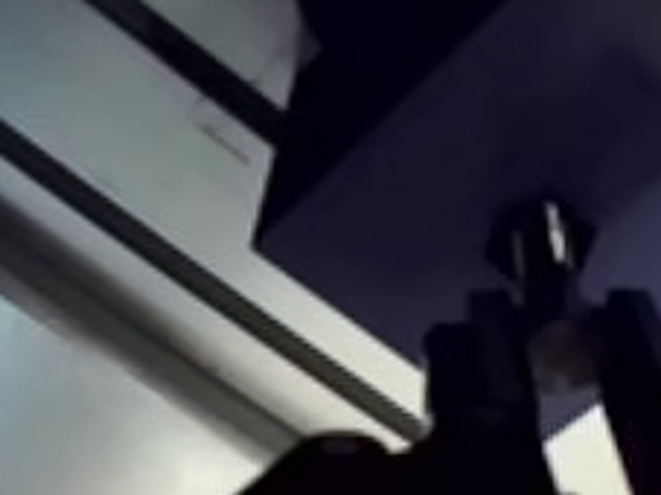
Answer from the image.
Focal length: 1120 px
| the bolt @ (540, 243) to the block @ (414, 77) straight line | 0.035 metres. |
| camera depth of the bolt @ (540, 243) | 0.188 metres. |
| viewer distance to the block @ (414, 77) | 0.185 metres. |
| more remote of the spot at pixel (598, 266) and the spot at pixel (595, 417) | The spot at pixel (595, 417). |
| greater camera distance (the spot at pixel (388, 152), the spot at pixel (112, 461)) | The spot at pixel (112, 461). |
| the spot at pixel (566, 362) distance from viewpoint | 0.172 metres. |
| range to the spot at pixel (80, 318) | 0.300 metres. |
